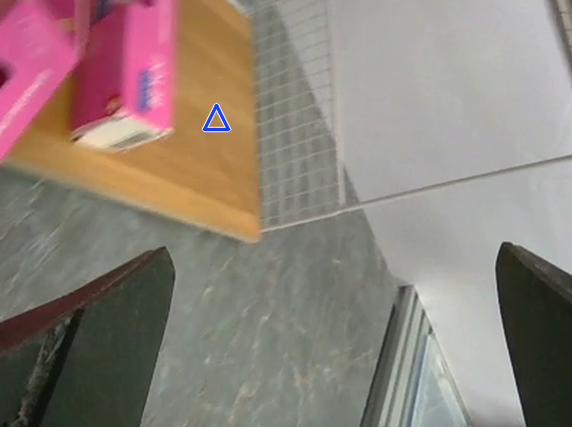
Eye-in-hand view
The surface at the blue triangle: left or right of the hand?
Left

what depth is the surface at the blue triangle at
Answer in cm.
Approximately 39.4 centimeters

